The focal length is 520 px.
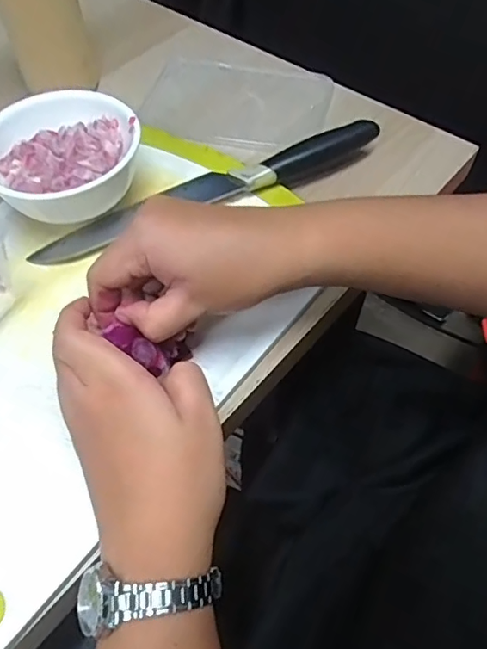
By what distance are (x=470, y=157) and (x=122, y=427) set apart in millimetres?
386

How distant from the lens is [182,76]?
1.786 feet

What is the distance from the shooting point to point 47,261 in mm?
382

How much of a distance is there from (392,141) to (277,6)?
40.10 inches

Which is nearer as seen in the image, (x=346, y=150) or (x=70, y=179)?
(x=70, y=179)

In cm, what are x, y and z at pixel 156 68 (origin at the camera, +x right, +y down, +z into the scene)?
(-9.1, -26.7, 54.2)

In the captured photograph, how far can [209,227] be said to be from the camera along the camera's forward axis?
277mm

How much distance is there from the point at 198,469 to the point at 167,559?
0.041 metres

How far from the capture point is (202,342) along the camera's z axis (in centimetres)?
34.1

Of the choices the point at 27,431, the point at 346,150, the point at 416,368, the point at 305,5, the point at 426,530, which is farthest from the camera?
the point at 305,5

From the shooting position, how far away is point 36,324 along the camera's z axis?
35.1 cm

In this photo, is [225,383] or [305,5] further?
[305,5]

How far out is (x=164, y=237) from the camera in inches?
10.63

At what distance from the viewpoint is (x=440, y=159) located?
464 mm

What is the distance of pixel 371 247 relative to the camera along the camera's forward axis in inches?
11.11

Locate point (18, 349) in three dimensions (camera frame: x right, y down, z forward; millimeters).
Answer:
(-147, 16, 339)

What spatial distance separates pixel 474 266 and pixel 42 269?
289 millimetres

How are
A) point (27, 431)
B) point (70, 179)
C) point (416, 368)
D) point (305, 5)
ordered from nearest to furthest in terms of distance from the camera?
1. point (27, 431)
2. point (70, 179)
3. point (416, 368)
4. point (305, 5)

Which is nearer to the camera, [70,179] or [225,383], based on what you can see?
[225,383]

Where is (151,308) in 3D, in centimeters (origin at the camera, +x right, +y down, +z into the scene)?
(-5.0, -0.9, 28.6)

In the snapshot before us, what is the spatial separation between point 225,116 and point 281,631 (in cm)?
47.1

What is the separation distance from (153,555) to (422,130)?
16.71 inches

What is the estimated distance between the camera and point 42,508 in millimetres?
291
